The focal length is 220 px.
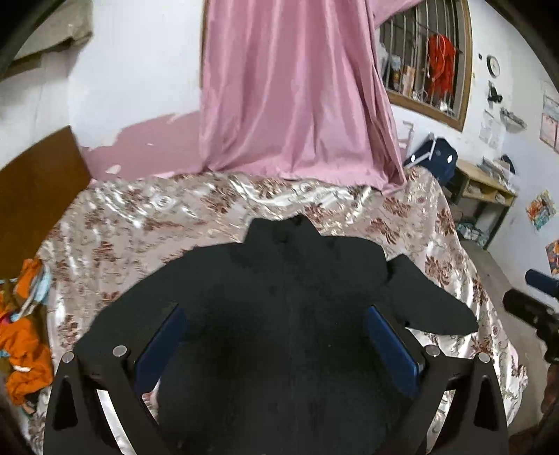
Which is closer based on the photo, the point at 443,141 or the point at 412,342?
the point at 412,342

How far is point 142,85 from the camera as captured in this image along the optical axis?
75.2cm

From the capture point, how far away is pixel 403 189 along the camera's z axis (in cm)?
100.2

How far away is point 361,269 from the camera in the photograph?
499mm

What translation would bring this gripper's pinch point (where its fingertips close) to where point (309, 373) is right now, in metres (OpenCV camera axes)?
(0.064, 0.215, 0.225)

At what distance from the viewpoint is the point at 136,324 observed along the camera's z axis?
1.199 feet

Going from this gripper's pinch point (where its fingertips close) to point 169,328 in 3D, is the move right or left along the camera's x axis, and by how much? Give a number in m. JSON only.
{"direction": "left", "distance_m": 0.050}

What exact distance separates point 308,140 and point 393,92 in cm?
64.4

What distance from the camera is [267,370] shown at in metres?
0.359

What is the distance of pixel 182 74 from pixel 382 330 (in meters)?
1.243

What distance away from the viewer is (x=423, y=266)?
673mm

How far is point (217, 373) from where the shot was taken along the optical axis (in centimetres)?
34.3

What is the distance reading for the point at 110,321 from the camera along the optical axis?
14.35 inches

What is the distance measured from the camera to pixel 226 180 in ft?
2.963

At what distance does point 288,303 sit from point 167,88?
1.163 metres

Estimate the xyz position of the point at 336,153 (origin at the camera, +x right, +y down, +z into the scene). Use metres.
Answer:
(0.323, -0.477, 1.041)

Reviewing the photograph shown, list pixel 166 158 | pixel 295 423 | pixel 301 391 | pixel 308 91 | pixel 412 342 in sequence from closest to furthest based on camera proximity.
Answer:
1. pixel 412 342
2. pixel 295 423
3. pixel 301 391
4. pixel 308 91
5. pixel 166 158

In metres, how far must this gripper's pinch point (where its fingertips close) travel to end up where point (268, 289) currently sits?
0.378

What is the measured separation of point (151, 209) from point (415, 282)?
1013 mm

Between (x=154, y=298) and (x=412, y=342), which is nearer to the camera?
(x=412, y=342)

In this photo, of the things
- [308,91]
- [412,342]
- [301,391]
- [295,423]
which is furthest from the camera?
[308,91]

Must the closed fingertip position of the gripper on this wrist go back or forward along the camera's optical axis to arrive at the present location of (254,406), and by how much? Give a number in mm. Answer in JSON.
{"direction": "forward", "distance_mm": 173}

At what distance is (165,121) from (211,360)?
115.9 centimetres

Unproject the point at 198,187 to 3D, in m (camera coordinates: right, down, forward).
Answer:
(-0.343, -0.248, 0.890)

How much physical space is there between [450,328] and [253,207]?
0.817 meters

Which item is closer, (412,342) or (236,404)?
(412,342)

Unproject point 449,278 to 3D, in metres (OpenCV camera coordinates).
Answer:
(0.686, 0.137, 0.639)
